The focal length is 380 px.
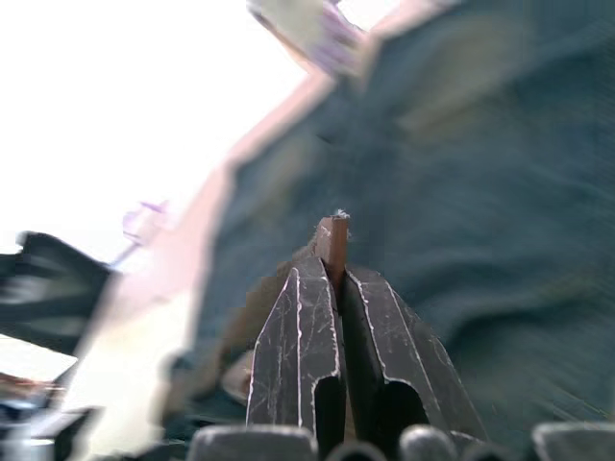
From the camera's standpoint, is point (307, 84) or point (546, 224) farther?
point (307, 84)

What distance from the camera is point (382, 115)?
0.378 meters

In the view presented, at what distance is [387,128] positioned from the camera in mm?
361

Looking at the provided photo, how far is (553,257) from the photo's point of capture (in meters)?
0.189

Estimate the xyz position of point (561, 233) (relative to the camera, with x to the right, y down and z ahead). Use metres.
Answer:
(0.132, 0.000, 0.192)

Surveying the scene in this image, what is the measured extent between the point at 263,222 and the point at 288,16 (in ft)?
0.850

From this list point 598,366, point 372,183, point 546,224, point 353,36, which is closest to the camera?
point 598,366

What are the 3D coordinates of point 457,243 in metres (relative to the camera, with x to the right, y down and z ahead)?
(0.095, 0.006, 0.236)

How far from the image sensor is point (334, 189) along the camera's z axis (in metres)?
0.373

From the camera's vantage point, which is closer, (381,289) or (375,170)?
(381,289)

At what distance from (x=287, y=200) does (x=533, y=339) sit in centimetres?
30.2

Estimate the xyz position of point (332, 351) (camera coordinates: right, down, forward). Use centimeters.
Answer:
(0.4, 1.9, 6.1)

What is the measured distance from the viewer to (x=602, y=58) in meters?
0.232

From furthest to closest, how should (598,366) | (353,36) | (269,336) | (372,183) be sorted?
(353,36) > (372,183) > (598,366) > (269,336)

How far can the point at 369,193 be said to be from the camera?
33.3 centimetres

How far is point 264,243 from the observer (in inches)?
16.86

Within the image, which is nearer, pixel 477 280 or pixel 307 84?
pixel 477 280

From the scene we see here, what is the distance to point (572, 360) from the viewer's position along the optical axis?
0.524 ft

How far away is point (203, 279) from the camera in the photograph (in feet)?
1.672

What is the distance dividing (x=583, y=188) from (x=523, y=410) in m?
0.118

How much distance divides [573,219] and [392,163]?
161mm
